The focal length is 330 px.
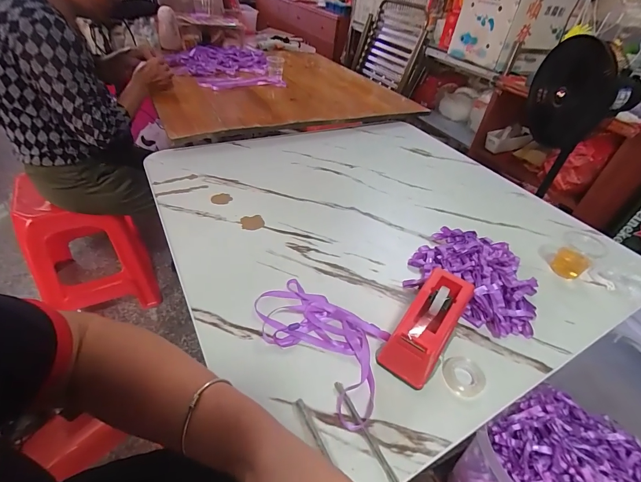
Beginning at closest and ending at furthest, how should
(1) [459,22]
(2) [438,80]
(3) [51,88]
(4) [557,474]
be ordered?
(4) [557,474] → (3) [51,88] → (1) [459,22] → (2) [438,80]

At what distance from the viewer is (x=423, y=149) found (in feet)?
3.18

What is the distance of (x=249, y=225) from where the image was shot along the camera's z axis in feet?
2.03

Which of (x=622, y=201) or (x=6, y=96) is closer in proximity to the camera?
(x=6, y=96)

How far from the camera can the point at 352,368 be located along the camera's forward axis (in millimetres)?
408

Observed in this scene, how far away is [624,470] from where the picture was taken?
58.7 centimetres

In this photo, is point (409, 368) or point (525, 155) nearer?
point (409, 368)

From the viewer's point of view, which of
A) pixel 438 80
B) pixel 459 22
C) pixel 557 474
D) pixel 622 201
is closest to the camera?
pixel 557 474

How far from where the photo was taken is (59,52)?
0.75 meters

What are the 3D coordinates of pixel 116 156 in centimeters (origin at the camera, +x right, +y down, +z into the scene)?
(-61.3, -25.5, 98.6)

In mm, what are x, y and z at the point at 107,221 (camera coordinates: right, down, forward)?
(-689, -65, 1062)

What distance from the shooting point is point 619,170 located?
135.0 centimetres

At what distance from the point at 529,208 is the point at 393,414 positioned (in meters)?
0.63

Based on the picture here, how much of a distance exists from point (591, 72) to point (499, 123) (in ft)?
2.38

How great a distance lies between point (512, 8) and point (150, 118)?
1766 millimetres

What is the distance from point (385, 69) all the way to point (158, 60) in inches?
77.53

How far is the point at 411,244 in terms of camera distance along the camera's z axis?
0.61 metres

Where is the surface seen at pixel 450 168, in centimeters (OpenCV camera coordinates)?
(36.1, -19.9, 90.8)

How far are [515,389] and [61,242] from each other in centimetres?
178.5

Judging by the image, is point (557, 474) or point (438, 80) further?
point (438, 80)

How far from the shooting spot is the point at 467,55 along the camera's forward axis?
1.77m

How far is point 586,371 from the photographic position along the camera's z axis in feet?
4.50

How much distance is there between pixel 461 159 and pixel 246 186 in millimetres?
603
